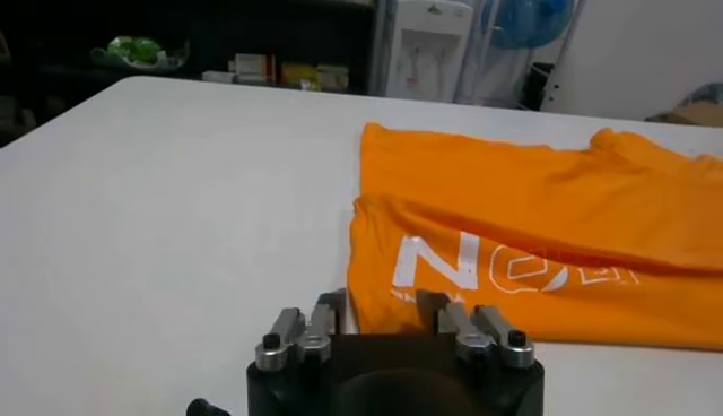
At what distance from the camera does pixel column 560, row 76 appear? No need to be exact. Approximately 193 centimeters.
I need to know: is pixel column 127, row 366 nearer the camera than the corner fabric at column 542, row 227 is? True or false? True.
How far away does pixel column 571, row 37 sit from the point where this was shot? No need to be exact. That's 148 centimeters.
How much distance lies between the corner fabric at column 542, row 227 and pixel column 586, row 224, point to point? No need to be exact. The distance is about 5 centimeters.
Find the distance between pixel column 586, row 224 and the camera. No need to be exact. Roughly 34 centimeters from the viewpoint.
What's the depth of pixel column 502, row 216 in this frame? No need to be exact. Somewhere near 34 centimeters.
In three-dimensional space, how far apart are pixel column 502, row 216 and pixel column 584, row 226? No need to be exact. Just about 8 centimeters.
